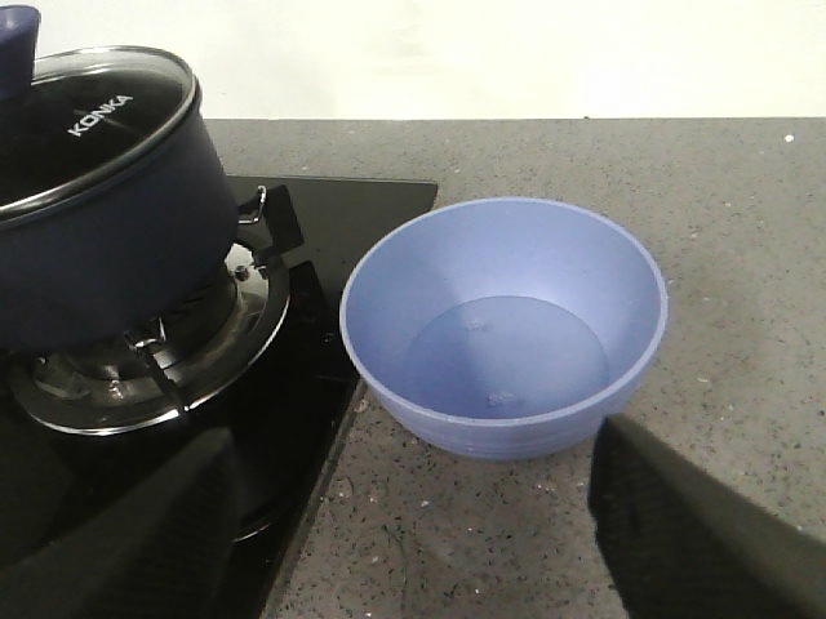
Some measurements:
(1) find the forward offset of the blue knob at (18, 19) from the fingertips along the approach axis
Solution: 23.4 centimeters.
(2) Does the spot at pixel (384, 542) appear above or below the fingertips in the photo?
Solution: Below.
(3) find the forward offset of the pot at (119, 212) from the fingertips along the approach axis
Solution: 18.1 centimeters.
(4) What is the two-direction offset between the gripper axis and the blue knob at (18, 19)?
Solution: Left by 18.7 centimeters, then up by 8.8 centimeters.
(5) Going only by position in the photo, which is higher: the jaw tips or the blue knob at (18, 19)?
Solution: The blue knob at (18, 19).
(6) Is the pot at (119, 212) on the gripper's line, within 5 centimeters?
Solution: No.
